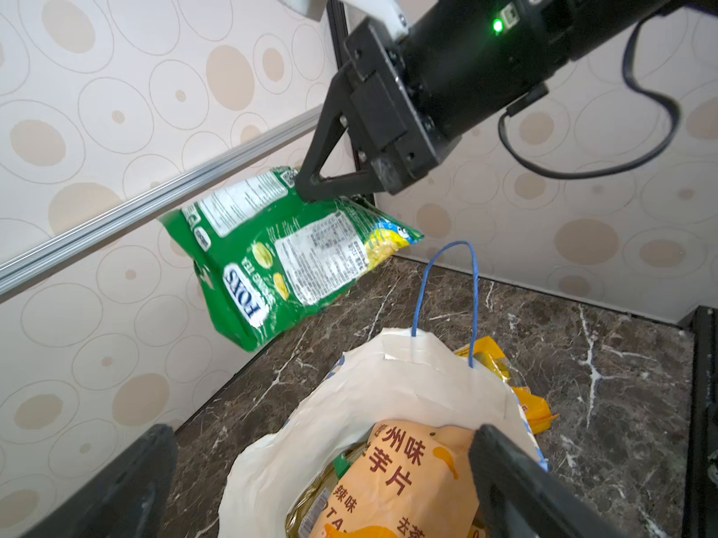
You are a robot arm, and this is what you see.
To slide the tan packet at pixel <406, 492> toward the green packet at pixel <280, 253>, which way do I push it, right or left, from the camera's view? Answer: left
From which side of the photo should a sideways-moving cover start so that the tan packet at pixel <406, 492> stays visible longer than the green packet at pixel <280, 253>, right or left? Answer: left
If both were identical tools, which would look larger to this wrist camera, the green packet at pixel <280, 253> or the tan packet at pixel <406, 492>? Answer: the green packet
Would the lens need a shorter focus distance for the tan packet at pixel <406, 492> than for the green packet at pixel <280, 253>? Answer: no
If the photo were read like a map with north at the top, which of the tan packet at pixel <406, 492> or the green packet at pixel <280, 253> would be further south? Answer: the tan packet
